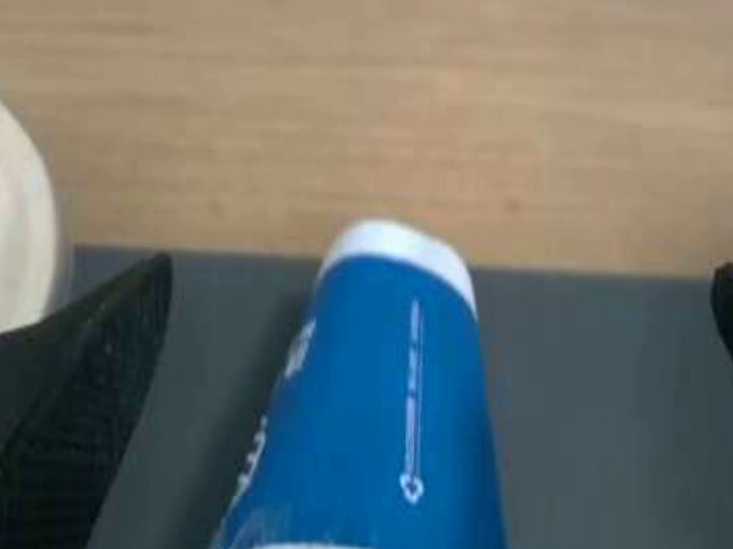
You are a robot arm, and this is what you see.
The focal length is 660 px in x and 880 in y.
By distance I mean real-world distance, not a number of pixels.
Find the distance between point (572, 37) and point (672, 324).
It comes to 0.142m.
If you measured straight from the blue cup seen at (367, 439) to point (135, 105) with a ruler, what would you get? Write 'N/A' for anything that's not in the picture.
roughly 0.197m
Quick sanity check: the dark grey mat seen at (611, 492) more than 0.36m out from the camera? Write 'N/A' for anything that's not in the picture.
no
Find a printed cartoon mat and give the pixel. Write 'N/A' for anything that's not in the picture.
N/A
